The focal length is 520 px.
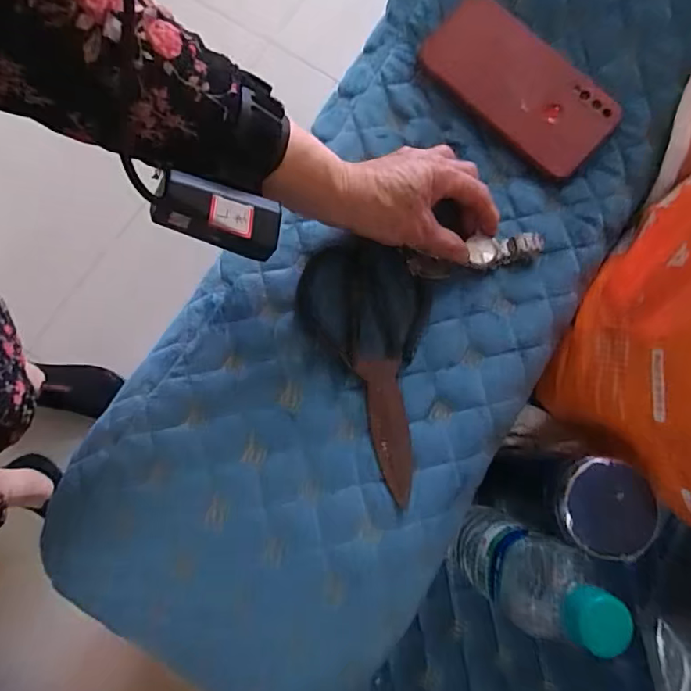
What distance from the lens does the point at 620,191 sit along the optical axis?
0.434 metres

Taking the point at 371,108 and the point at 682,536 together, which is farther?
the point at 682,536

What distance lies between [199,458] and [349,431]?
11.2 cm

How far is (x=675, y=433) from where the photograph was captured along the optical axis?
333mm

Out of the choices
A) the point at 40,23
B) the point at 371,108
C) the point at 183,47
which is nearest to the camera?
the point at 40,23

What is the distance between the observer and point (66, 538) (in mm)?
411

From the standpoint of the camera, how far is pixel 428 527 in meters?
0.383

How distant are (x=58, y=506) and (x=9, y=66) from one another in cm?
31.9

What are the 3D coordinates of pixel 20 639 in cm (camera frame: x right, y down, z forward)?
(-56.3, 50.9, 90.3)

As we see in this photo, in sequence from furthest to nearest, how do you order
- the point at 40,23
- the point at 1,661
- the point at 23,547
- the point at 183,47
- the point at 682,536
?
1. the point at 23,547
2. the point at 1,661
3. the point at 682,536
4. the point at 183,47
5. the point at 40,23

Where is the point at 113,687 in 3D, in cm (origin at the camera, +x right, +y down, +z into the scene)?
(-41.3, 60.9, 92.6)

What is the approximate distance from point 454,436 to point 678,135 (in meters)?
0.300

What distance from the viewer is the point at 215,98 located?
276mm

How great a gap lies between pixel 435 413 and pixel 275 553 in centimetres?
15.4

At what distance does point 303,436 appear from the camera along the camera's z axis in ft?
1.266

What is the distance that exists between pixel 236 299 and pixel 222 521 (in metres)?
0.167

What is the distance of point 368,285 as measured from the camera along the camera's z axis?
0.406 metres

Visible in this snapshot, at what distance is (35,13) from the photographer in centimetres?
22.1

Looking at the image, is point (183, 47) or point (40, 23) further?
point (183, 47)

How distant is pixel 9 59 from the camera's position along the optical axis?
0.231 metres

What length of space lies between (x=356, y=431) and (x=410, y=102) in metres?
0.280

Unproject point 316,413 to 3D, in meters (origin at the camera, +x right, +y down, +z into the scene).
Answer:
(-0.021, 0.050, 0.388)

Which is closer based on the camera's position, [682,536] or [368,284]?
[368,284]
